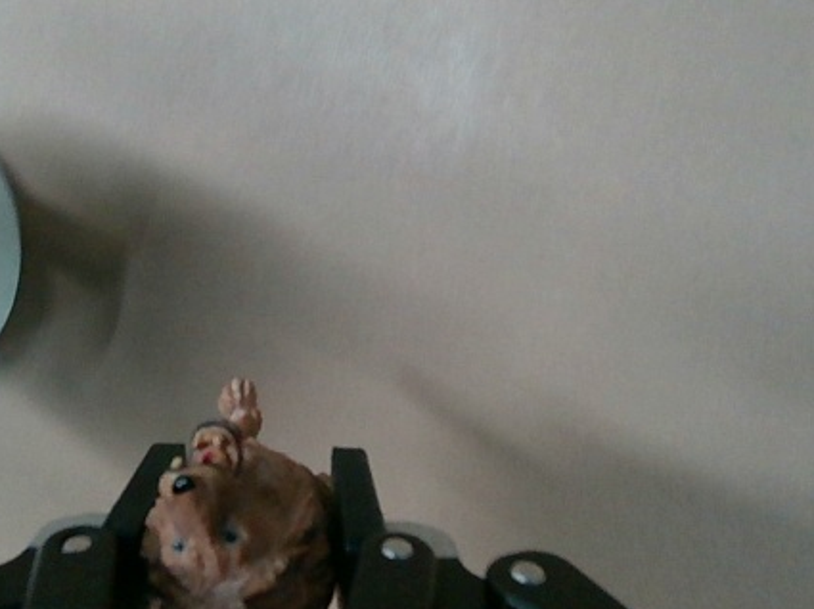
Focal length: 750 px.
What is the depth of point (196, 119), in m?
0.266
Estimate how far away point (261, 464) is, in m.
0.124
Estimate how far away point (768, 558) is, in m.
0.197
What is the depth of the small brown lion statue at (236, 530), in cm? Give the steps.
Physical size ≈ 3.0 cm
Opposite edges: (146, 533), (329, 528)
Apparent size = √((329 - 146)² + (533 - 528)²) = 183 px
Distance from the camera = focal length · physical size / apparent size = 750 · 3.0 / 183 = 12.3 cm
